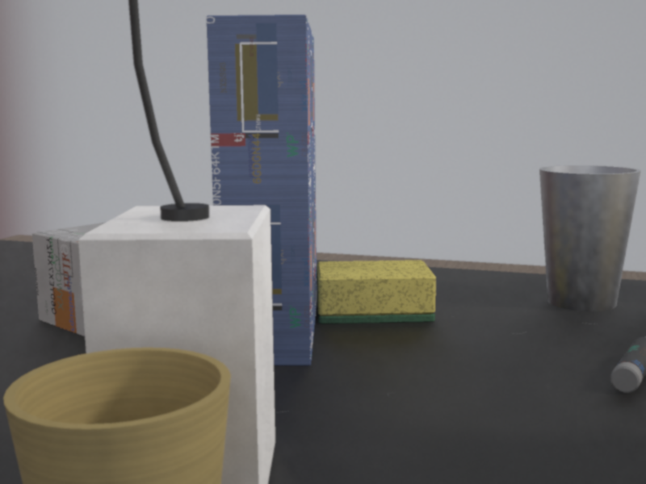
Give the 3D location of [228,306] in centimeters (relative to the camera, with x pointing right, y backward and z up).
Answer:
(-3.5, -28.1, -2.4)

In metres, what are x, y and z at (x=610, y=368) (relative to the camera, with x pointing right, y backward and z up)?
(0.180, -0.475, -0.079)

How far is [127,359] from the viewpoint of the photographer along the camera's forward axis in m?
0.258

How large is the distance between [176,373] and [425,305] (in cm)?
34.1

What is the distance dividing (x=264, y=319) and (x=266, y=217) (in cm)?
4.5

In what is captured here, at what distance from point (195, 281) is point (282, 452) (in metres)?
0.125

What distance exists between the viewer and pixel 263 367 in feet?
1.039

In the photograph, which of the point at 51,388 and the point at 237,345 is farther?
the point at 237,345

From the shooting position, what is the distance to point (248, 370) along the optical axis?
0.938 ft

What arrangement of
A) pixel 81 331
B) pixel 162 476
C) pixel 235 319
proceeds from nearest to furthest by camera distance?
pixel 162 476 → pixel 235 319 → pixel 81 331

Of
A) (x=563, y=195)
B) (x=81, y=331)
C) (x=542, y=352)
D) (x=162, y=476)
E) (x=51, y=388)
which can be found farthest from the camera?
(x=563, y=195)

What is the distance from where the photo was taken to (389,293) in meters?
0.570

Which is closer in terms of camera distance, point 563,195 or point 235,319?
point 235,319

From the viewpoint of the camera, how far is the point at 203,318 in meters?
0.282

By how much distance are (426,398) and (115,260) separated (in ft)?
0.716

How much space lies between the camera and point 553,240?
60.4 centimetres

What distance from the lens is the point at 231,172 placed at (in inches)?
18.16

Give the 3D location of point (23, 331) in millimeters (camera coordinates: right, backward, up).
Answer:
(-223, -563, -66)

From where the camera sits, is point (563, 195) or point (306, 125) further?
point (563, 195)

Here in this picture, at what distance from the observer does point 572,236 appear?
0.589m

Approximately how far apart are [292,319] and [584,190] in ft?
0.833

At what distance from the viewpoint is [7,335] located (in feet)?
1.816

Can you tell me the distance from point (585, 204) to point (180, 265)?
1.290 feet
